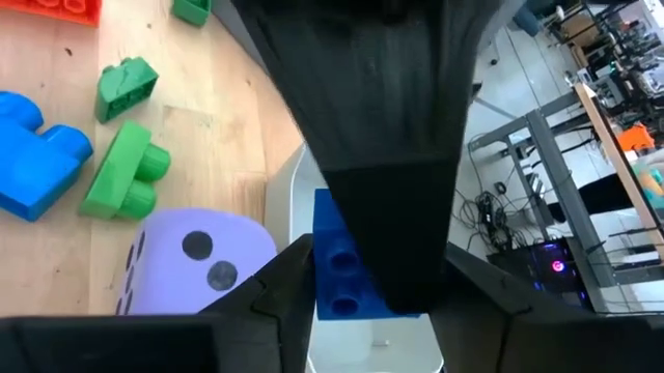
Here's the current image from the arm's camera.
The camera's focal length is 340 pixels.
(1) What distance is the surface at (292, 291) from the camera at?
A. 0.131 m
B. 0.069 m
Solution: B
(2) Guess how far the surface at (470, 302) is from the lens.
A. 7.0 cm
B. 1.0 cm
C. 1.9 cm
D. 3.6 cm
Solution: A
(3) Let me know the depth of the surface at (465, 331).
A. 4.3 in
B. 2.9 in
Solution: B
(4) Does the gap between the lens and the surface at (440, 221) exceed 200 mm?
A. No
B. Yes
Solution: A
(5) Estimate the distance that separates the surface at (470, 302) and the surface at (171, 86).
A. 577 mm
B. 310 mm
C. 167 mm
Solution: B
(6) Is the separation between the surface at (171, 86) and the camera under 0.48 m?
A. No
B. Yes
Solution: B
